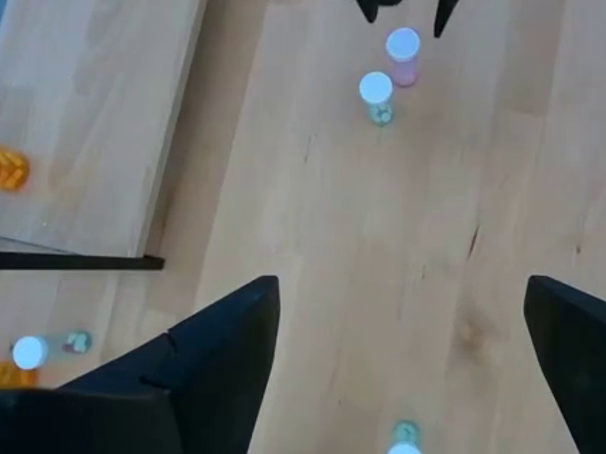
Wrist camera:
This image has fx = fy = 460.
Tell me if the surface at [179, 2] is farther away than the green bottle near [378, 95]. Yes.
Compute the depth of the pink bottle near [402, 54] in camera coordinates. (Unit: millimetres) 363mm.
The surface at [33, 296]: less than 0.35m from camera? No.
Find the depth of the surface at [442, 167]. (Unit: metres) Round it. 0.40m.
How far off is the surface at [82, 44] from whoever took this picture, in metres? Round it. 0.45m.
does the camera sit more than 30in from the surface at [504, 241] No.
